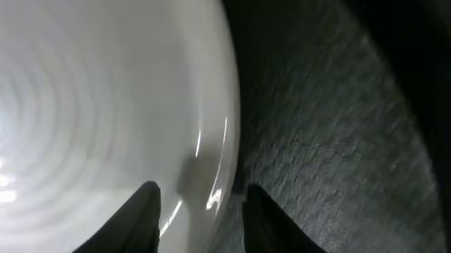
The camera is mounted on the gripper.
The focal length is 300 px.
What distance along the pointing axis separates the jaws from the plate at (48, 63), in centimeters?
3.5

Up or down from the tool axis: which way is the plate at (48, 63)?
up

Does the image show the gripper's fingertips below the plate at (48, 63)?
yes

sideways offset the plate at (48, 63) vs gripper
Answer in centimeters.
5.8 left

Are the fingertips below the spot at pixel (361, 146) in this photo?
yes

